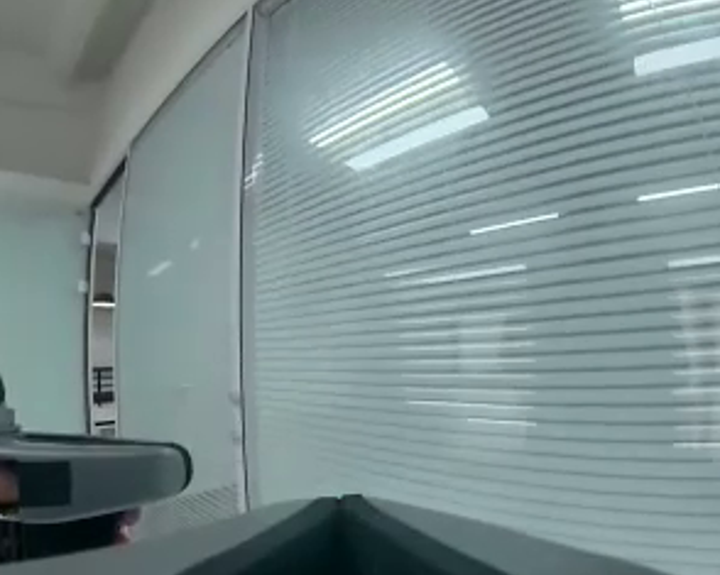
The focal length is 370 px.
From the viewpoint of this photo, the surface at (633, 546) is 343 millimetres away.
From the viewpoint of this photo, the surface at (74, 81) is 2198 millimetres away.
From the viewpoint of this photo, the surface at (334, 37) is 782 millimetres away.
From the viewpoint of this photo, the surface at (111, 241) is 2146 millimetres away.
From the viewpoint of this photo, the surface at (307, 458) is 698 millimetres away.
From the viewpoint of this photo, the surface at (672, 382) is 355 millimetres away.
